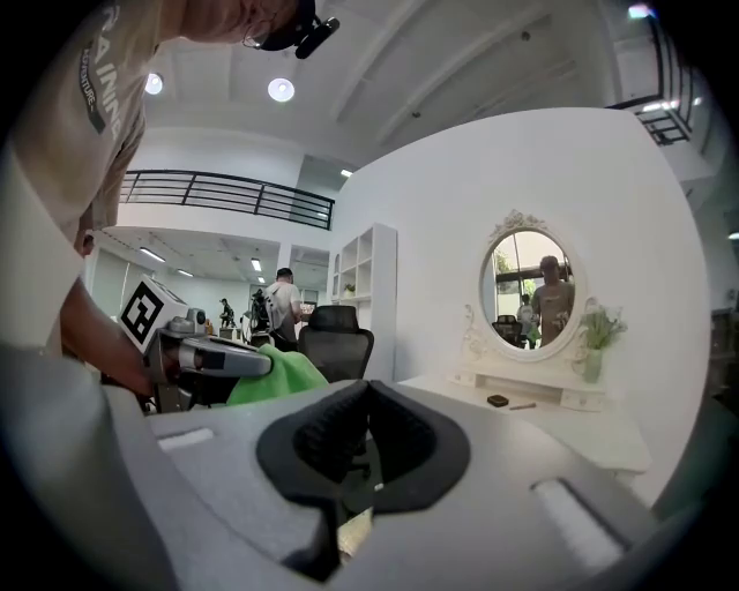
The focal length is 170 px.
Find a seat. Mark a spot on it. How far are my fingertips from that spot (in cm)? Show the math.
Where the fingertips would meet: at (360, 376), depth ≈ 10.7 cm
Seat: at (335, 343), depth ≈ 110.2 cm
Forward = object depth − fingertip depth = 110.2 − 10.7 = 99.5 cm
Right of the fingertips ≈ -23.0 cm
Down from the fingertips ≈ 26.9 cm
Total distance = √(forward² + right² + down²) = √(99.5² + (-23.0)² + 26.9²) = 105.6 cm
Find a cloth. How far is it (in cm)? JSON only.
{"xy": [293, 374], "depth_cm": 19.1}
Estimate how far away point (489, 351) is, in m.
0.777
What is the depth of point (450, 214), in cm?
106.0
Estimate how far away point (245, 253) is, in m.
3.511
